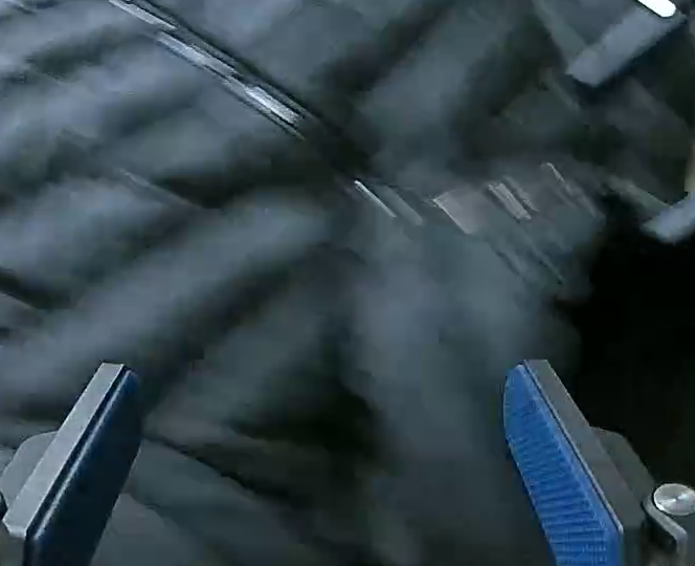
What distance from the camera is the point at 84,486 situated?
0.283 feet

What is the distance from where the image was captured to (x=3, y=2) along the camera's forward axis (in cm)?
22.4

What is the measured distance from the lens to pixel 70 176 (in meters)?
0.195

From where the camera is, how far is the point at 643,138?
24.8 centimetres

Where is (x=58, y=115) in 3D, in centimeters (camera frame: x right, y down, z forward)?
(-10.3, -5.7, 20.5)

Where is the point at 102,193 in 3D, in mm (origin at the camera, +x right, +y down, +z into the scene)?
(-79, -27, 195)

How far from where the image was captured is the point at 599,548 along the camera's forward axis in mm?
73

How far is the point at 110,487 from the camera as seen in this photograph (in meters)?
0.096

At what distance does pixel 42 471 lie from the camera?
8.2 cm

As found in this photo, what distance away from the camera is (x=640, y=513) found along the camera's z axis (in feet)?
0.242

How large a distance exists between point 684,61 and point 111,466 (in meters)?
0.271
